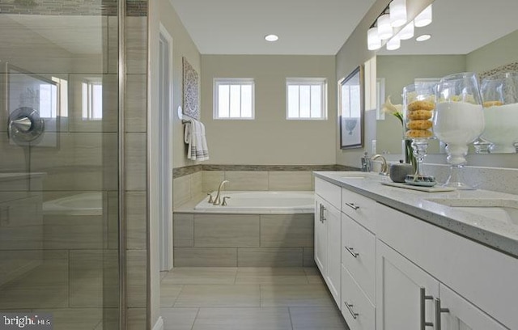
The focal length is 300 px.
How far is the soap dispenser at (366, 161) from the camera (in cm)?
281.2
